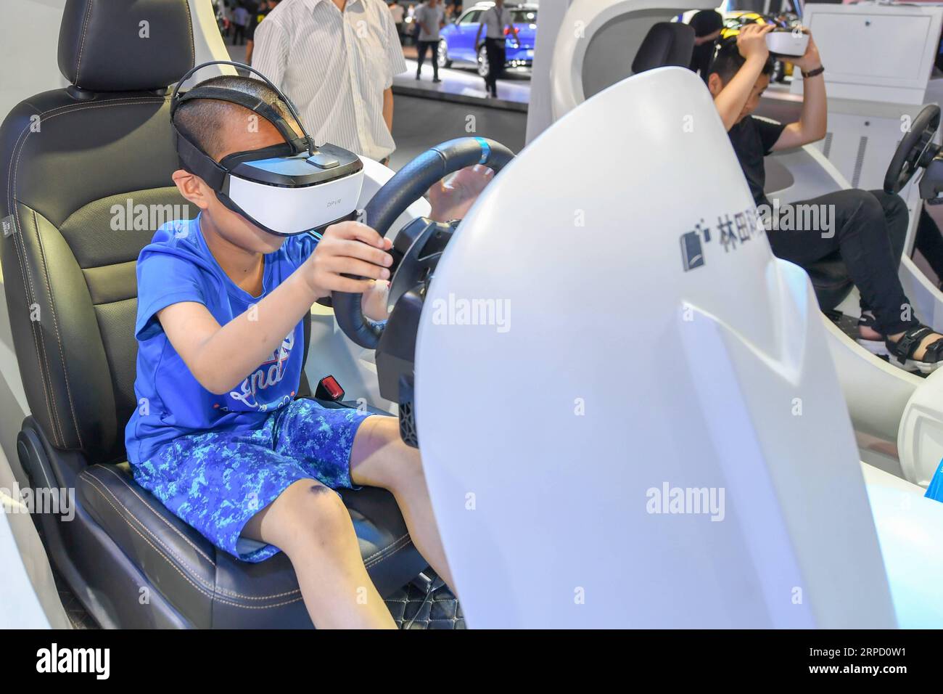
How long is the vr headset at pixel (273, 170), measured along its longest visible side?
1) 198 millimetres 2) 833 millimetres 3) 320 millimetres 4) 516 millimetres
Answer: 3
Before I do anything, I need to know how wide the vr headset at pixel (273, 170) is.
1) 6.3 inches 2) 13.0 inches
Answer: 1
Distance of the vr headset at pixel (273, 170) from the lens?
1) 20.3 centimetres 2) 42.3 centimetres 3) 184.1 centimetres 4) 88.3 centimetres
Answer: 3
